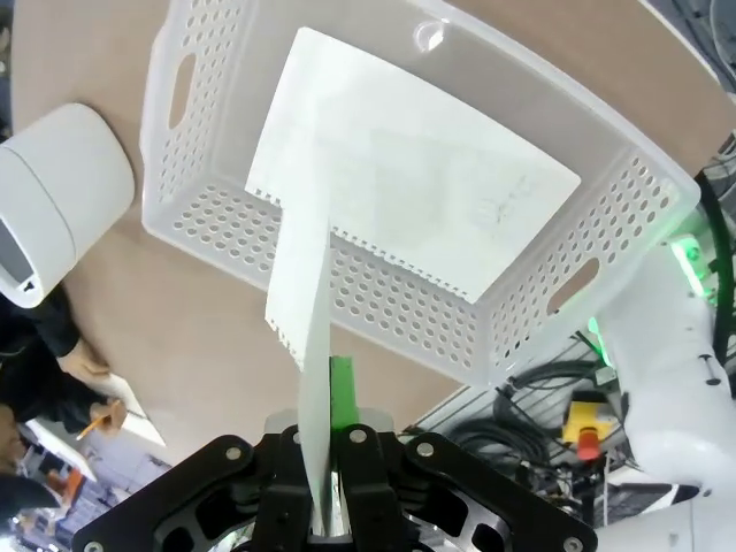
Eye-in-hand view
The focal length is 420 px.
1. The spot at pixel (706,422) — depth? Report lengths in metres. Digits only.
0.245
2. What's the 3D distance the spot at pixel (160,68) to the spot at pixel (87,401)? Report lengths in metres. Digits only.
0.813
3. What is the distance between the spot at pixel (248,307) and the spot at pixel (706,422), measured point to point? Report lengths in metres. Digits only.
0.445
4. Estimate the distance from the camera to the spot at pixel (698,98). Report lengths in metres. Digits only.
0.189
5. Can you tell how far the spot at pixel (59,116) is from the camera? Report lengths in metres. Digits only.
0.268
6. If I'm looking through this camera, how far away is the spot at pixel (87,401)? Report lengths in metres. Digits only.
0.728
